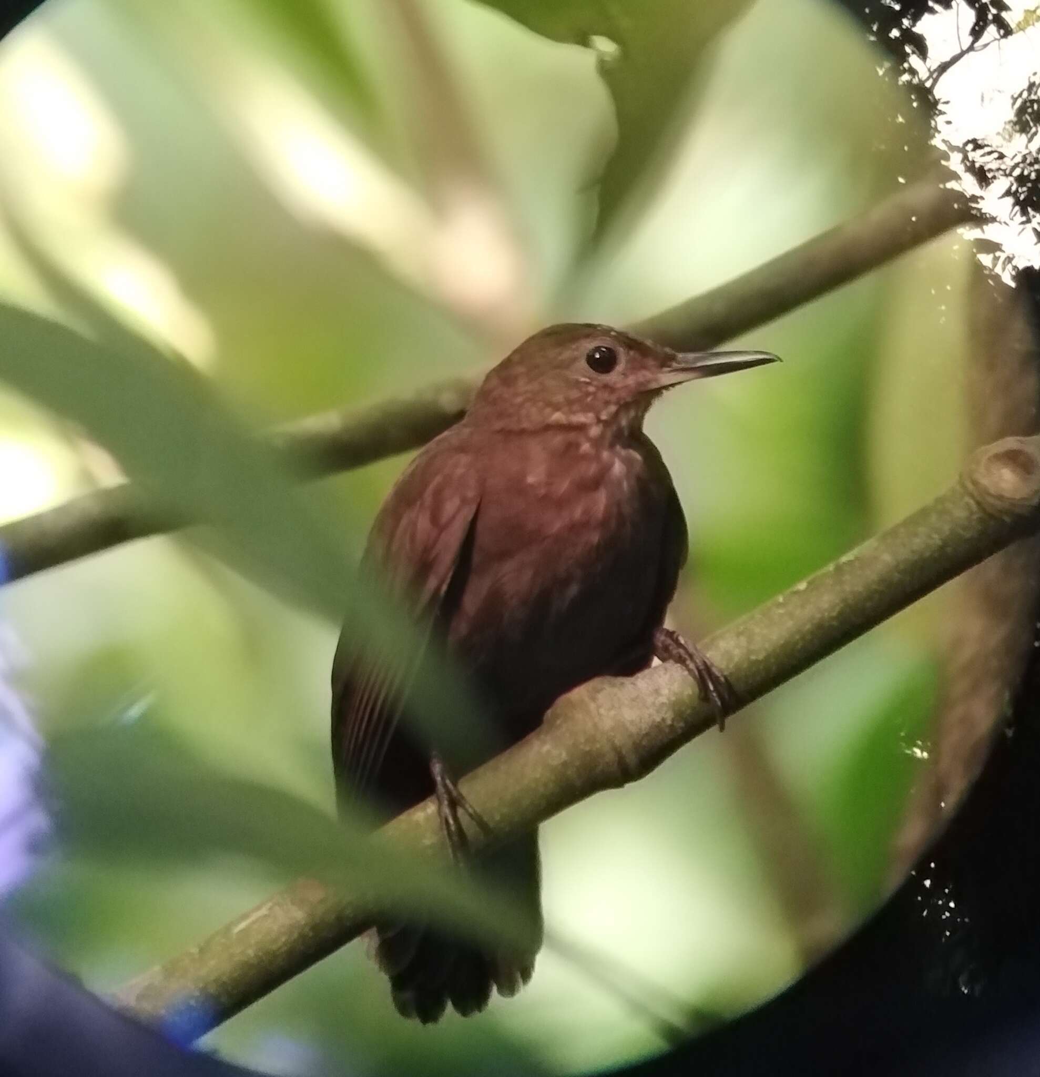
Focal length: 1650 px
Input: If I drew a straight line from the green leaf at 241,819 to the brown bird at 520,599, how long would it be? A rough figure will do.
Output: 70 mm
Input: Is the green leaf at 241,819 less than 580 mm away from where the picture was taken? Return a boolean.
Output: true
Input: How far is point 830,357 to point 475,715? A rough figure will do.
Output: 101 mm
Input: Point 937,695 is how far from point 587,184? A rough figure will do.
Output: 126 mm
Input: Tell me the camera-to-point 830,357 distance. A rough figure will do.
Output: 332 mm
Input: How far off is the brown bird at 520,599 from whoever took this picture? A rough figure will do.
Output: 324 mm
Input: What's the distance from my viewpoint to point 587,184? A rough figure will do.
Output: 333 mm
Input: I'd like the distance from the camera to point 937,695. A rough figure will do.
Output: 337 mm
